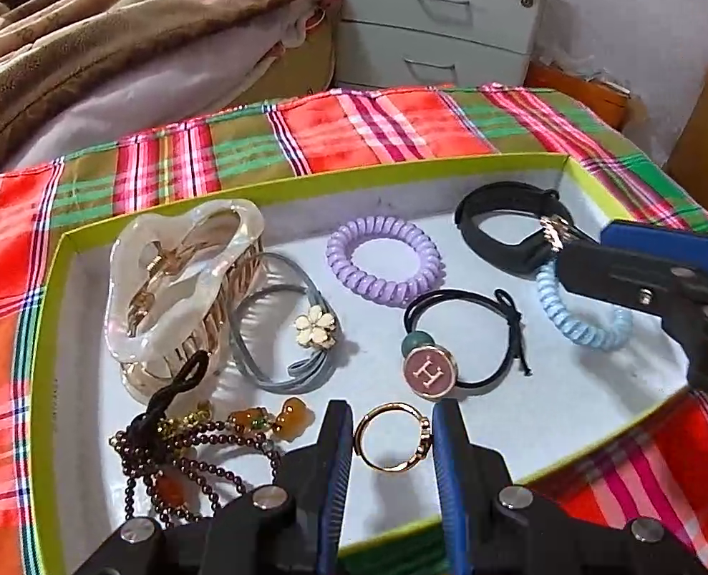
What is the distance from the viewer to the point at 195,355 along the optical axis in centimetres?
14.0

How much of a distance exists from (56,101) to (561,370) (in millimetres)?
497

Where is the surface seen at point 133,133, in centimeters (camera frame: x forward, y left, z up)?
(42.8, 24.9, 17.2)

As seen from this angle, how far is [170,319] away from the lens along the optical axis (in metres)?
0.132

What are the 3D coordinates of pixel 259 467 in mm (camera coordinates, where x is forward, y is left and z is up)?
(141, 33, -61)

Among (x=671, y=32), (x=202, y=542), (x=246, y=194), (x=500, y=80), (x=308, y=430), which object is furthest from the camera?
(x=671, y=32)

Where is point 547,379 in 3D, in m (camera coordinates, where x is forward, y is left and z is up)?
(0.169, -0.080, -0.038)

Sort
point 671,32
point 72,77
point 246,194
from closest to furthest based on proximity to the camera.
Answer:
point 246,194 → point 72,77 → point 671,32

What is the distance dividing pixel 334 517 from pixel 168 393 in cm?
7.7

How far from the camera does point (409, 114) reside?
299 mm

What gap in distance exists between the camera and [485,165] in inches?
8.78

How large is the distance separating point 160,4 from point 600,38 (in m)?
1.129

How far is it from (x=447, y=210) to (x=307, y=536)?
0.190 metres

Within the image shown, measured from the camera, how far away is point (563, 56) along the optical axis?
92.5 cm

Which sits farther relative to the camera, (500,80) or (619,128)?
(619,128)

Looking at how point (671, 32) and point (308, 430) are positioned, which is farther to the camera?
point (671, 32)

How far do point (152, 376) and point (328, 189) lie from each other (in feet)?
0.382

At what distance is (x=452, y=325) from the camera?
0.185 meters

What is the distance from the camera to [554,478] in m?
0.141

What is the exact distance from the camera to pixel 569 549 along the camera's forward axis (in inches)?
2.30

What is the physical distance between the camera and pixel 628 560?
5.4 cm

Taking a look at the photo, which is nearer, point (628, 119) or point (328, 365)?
point (328, 365)

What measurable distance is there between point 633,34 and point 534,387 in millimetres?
1292
